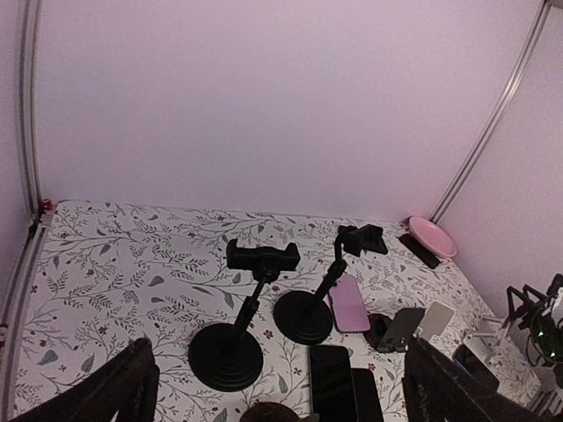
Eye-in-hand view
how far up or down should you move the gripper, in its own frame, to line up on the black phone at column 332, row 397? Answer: 34.1 centimetres down
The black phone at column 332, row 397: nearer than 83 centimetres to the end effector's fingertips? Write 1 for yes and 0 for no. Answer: 1
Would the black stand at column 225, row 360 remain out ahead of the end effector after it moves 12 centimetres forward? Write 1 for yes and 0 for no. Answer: 1
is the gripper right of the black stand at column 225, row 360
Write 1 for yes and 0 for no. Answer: 1
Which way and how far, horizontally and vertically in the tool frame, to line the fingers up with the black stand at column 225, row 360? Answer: 7.7 centimetres left / 27.6 centimetres down
